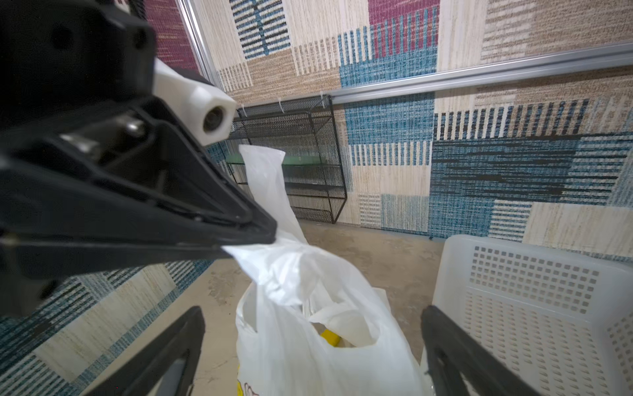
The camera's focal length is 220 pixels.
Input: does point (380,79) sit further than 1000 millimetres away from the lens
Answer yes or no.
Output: No.
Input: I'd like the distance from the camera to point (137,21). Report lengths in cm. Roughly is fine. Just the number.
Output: 8
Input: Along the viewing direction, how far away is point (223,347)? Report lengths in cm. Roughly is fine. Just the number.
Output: 48
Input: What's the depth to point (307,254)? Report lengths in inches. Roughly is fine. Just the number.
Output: 4
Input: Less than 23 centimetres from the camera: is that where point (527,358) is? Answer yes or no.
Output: No.
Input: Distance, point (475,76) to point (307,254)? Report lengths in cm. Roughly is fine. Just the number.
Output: 53
